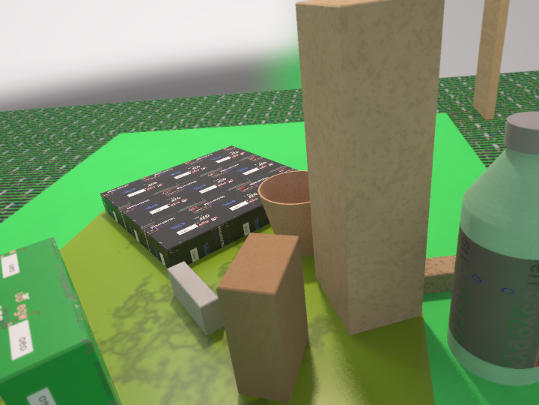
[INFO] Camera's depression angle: 28°
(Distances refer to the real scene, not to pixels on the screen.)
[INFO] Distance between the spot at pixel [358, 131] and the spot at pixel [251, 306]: 5 in
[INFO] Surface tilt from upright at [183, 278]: 90°
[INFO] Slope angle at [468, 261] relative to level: 90°
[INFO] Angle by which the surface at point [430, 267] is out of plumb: 90°
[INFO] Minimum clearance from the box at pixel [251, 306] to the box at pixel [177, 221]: 5 in
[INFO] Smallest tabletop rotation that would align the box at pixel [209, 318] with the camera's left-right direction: 55°
